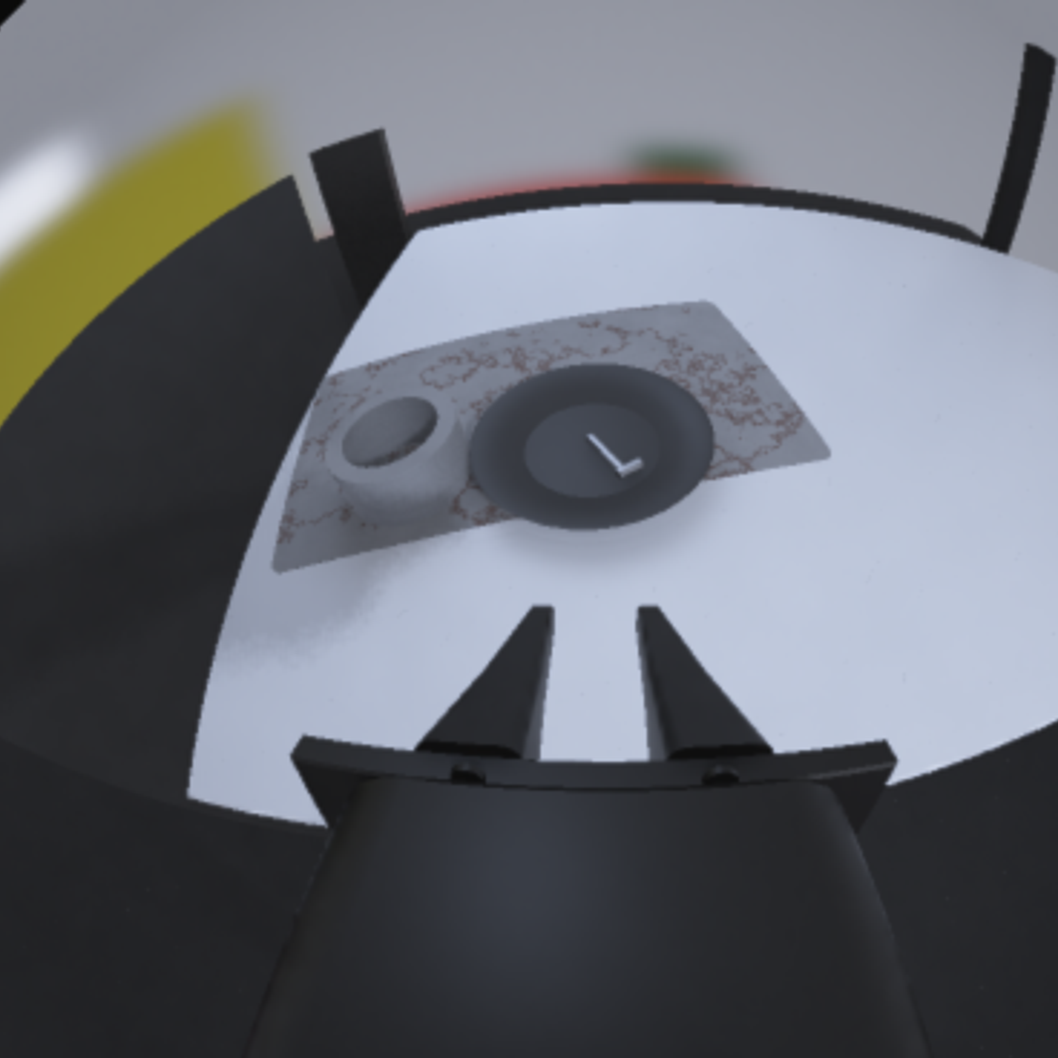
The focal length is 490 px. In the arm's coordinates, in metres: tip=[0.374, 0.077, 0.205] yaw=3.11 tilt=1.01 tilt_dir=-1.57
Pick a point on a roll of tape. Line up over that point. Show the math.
Roll of tape: at (412, 478)
Spot straight below the gripper: (610, 743)
Offset right in the picture: about -0.127 m
Offset up in the picture: about 0.156 m
Picture right, in the arm's axes = (cos(yaw), sin(yaw)) = (cos(3.11), sin(3.11)) = (-1.000, 0.032)
Picture up, in the arm's axes = (-sin(yaw), cos(yaw)) = (-0.032, -1.000)
Move = offset right * picture right + offset up * picture up = -0.127 * (-1.000, 0.032) + 0.156 * (-0.032, -1.000) = (0.122, -0.160) m
New position = tip + move = (0.374, 0.077) + (0.122, -0.160) = (0.496, -0.083) m
Length of the move = sqrt(0.122^2 + (-0.160)^2) = 0.201 m
Lined up already (within 0.02 m)? 0.201 >= 0.02, so no
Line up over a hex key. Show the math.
Hex key: at (613, 461)
Spot straight below the gripper: (610, 743)
Offset right in the picture: about 0.005 m
Offset up in the picture: about 0.190 m
Picture right, in the arm's axes = (cos(yaw), sin(yaw)) = (cos(3.11), sin(3.11)) = (-1.000, 0.032)
Picture up, in the arm's axes = (-sin(yaw), cos(yaw)) = (-0.032, -1.000)
Move = offset right * picture right + offset up * picture up = 0.005 * (-1.000, 0.032) + 0.190 * (-0.032, -1.000) = (-0.011, -0.190) m
New position = tip + move = (0.374, 0.077) + (-0.011, -0.190) = (0.363, -0.113) m
Length of the move = sqrt((-0.011)^2 + (-0.190)^2) = 0.190 m
Lined up already (within 0.02 m)? 0.190 >= 0.02, so no
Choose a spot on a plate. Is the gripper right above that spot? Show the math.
Plate: at (567, 470)
Spot straight below the gripper: (610, 743)
Offset right in the picture: about -0.029 m
Offset up in the picture: about 0.189 m
Picture right, in the arm's axes = (cos(yaw), sin(yaw)) = (cos(3.11), sin(3.11)) = (-1.000, 0.032)
Picture up, in the arm's axes = (-sin(yaw), cos(yaw)) = (-0.032, -1.000)
Move = offset right * picture right + offset up * picture up = -0.029 * (-1.000, 0.032) + 0.189 * (-0.032, -1.000) = (0.023, -0.190) m
New position = tip + move = (0.374, 0.077) + (0.023, -0.190) = (0.397, -0.113) m
Length of the move = sqrt(0.023^2 + (-0.190)^2) = 0.191 m
Lined up (within 0.02 m)? 0.191 >= 0.02, so no
